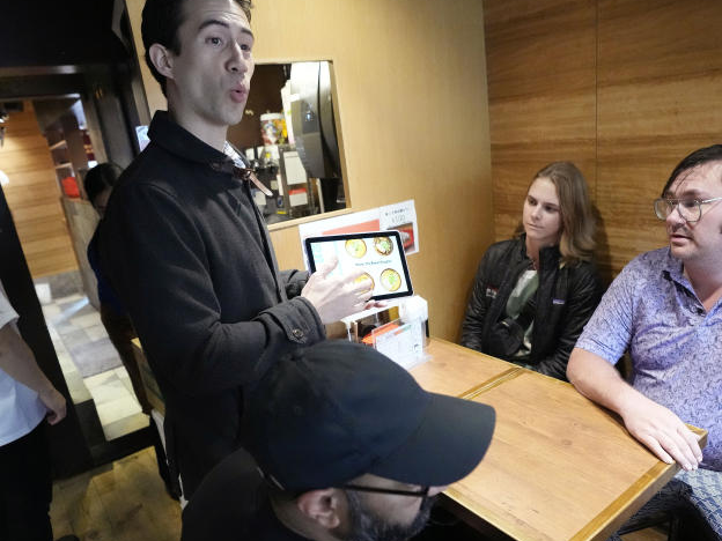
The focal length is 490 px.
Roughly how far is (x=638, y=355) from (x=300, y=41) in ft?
5.50

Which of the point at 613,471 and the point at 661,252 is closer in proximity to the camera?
the point at 613,471

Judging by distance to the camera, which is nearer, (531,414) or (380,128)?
(531,414)

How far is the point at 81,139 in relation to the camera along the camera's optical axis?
465 cm

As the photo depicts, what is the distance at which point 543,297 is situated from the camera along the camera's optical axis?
2109mm

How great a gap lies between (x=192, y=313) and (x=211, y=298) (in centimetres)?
5

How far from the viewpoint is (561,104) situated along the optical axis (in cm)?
227

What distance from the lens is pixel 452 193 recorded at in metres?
2.53

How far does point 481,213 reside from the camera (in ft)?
8.79

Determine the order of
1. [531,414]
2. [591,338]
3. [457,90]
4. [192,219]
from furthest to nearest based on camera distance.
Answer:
1. [457,90]
2. [591,338]
3. [531,414]
4. [192,219]

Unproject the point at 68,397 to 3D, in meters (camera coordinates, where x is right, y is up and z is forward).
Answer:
(-1.56, -0.68, 2.64)

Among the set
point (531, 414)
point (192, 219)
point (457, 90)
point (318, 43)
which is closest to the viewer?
point (192, 219)

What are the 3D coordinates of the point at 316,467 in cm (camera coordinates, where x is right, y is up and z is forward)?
(-6, -27, 65)

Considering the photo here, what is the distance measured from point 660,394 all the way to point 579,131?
1.24 m

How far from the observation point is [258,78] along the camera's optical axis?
1.99m

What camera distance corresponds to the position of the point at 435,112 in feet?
7.87

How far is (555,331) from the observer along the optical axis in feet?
6.98

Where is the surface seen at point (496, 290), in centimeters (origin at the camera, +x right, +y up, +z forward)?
(64, -10, 230)

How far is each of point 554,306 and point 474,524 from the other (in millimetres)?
1281

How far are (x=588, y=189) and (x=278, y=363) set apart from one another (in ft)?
6.22

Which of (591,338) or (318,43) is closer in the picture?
(591,338)

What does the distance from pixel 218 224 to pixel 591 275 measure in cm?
163

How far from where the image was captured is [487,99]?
8.47ft
